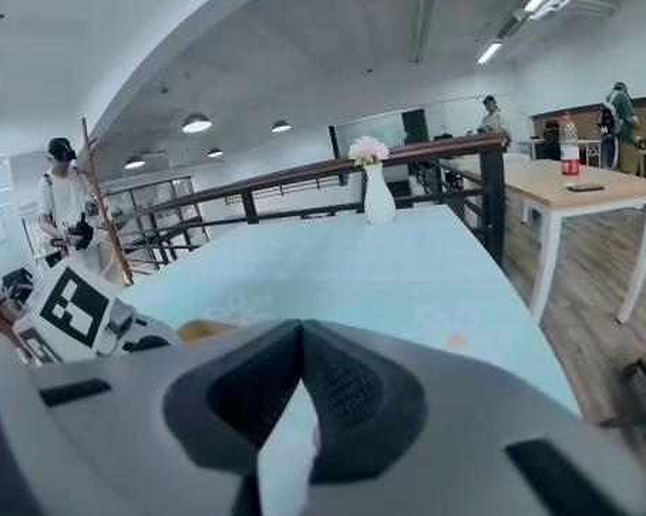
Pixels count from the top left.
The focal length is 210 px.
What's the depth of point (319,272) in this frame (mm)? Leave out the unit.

512

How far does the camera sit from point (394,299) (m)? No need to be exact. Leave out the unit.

0.38

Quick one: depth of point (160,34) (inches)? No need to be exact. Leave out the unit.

29

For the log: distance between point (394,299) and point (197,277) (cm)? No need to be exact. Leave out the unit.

54

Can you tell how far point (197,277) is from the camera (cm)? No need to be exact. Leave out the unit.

58

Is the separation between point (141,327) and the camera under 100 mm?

no

